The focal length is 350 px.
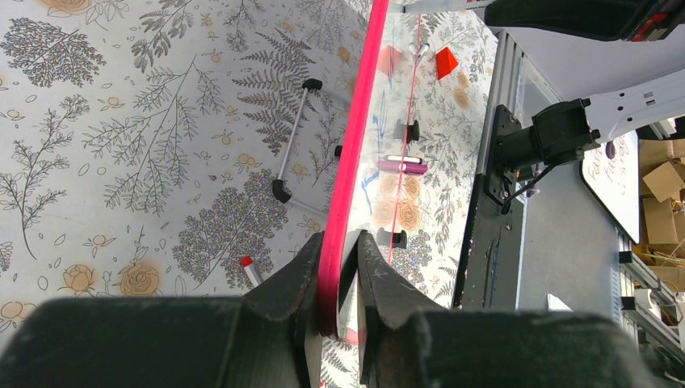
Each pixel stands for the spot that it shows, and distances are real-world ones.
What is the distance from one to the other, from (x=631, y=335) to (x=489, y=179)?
56.0cm

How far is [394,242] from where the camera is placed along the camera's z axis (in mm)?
416

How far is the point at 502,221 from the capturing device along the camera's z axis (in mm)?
568

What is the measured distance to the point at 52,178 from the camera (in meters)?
0.26

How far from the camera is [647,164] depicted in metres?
1.34

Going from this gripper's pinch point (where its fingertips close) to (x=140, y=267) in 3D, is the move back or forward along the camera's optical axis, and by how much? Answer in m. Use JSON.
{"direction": "forward", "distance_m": 0.126}

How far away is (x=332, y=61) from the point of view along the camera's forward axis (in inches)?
17.39

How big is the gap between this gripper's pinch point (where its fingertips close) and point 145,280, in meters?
0.21

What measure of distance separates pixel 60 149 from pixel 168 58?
0.12 metres

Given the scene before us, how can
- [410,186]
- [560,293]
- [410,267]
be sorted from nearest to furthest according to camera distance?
[410,267]
[410,186]
[560,293]

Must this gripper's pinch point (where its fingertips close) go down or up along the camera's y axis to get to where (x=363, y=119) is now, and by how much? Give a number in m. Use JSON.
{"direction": "up", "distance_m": 0.045}

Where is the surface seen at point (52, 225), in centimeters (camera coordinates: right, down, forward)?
(-21.3, 2.0, 25.0)

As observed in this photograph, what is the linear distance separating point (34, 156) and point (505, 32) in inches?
32.40

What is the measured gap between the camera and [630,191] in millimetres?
933

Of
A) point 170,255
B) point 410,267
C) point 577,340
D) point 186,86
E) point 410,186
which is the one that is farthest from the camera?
point 410,186

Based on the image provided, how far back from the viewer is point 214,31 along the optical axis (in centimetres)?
35.8

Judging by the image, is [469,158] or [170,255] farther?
[469,158]

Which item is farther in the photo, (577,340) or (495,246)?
(495,246)

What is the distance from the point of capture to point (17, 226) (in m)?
0.24

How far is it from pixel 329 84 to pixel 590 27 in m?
0.28

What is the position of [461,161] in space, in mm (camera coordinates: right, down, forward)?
(186, -58, 550)

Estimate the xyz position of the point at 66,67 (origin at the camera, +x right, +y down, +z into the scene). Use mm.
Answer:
(-224, -105, 277)

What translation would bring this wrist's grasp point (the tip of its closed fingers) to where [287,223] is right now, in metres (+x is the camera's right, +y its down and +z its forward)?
(-0.056, 0.008, 0.207)

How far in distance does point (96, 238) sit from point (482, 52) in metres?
0.69

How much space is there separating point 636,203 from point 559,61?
48.3 cm

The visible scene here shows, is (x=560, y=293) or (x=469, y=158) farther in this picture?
(x=560, y=293)

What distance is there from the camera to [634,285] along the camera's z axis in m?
0.83
